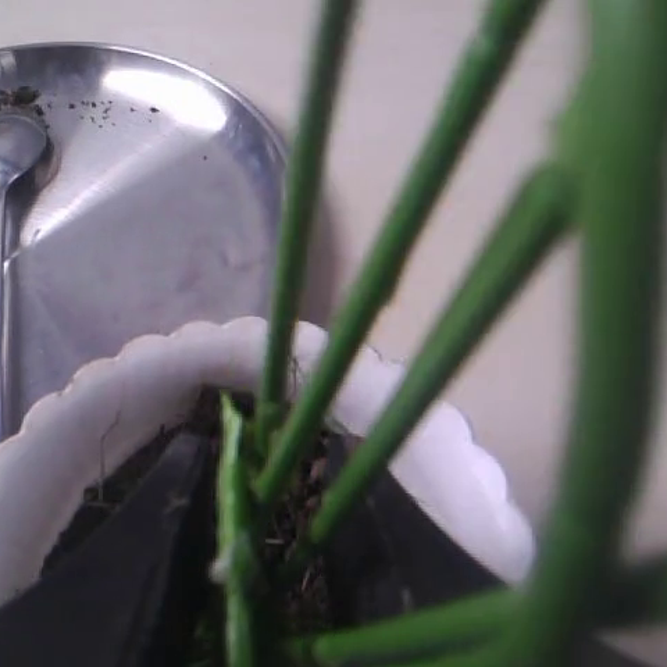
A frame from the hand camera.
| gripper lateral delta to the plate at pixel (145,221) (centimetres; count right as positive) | -5 |
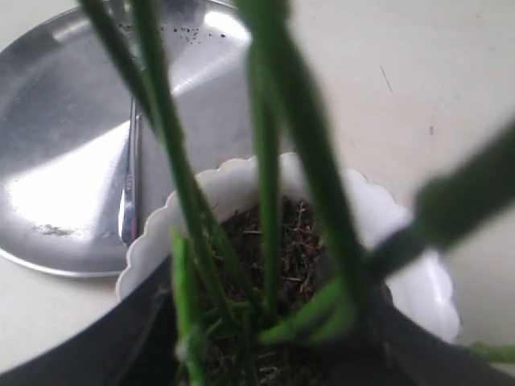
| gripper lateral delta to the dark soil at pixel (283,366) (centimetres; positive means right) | 1 |
